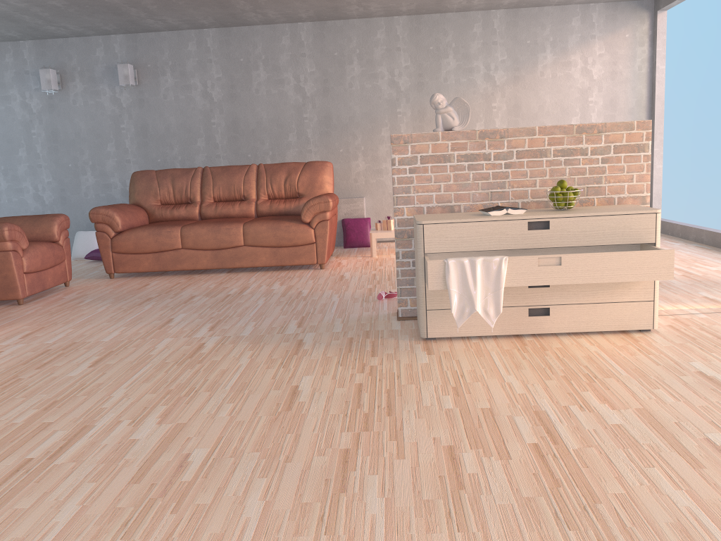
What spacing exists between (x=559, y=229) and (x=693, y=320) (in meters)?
0.95

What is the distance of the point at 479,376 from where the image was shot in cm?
262

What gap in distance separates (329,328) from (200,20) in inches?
175

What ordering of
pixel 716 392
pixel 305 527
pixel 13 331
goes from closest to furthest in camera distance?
pixel 305 527, pixel 716 392, pixel 13 331

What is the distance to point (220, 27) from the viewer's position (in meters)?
6.90

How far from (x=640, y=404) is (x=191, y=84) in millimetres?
6155

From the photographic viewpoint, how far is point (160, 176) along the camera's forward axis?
624cm

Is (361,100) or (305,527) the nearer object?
(305,527)

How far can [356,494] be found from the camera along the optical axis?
173 centimetres

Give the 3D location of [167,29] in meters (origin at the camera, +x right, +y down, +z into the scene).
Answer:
(-2.12, -2.65, 6.87)

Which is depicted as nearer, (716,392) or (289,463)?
(289,463)

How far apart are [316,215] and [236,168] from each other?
4.15 ft

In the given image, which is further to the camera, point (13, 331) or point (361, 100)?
point (361, 100)

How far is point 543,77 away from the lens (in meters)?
6.84

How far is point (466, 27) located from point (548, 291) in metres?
4.61

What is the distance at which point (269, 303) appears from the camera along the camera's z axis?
168 inches

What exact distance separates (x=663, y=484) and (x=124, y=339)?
2.83 meters

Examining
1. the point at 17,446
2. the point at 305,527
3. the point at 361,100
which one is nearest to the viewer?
the point at 305,527

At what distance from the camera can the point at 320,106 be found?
7000mm

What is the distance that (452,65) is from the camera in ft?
22.5

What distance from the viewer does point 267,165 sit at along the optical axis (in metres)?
6.25

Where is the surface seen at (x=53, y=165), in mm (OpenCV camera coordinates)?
(-3558, -1221, 7246)

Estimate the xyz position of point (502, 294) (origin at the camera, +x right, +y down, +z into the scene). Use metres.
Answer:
(0.65, 0.11, 2.88)
